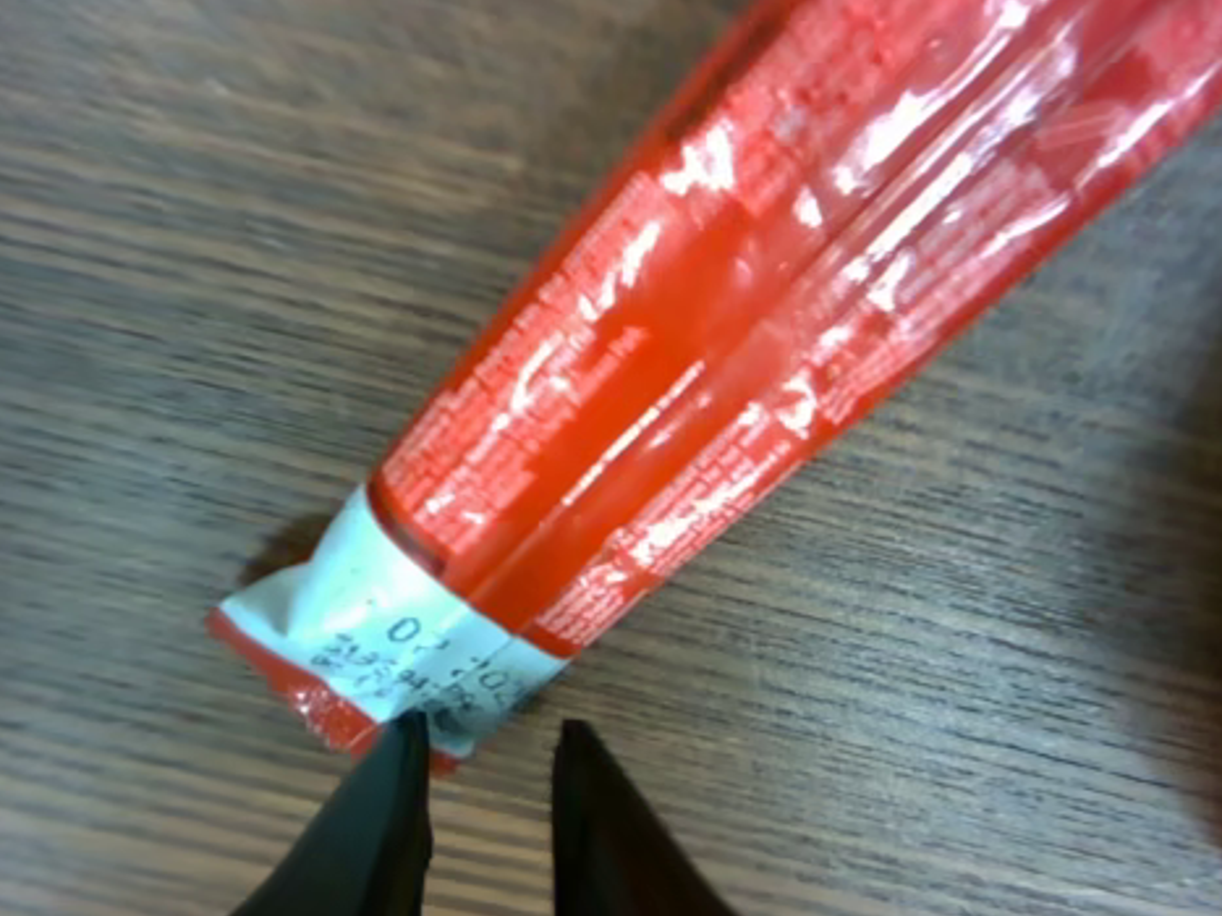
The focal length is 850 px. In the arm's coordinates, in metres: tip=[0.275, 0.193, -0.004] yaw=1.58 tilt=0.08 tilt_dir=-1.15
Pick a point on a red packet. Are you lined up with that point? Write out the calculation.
Red packet: at (911, 121)
Where the gripper would land: (487, 753)
Offset right in the picture ≈ 0.031 m
Offset up in the picture ≈ 0.068 m
Picture right, in the arm's axes = (cos(yaw), sin(yaw)) = (cos(1.58), sin(1.58)) = (-0.009, 1.000)
Picture up, in the arm's axes = (-sin(yaw), cos(yaw)) = (-1.000, -0.009)
Move = offset right × picture right + offset up × picture up = 0.031 × (-0.009, 1.000) + 0.068 × (-1.000, -0.009) = (-0.068, 0.030) m
Goal = tip + move = (0.275, 0.193) + (-0.068, 0.030) = (0.207, 0.223) m
Distance to move = √((-0.068)² + 0.030²) = 0.074 m
Lined up (within 0.02 m)? 0.074 ≥ 0.02, so no
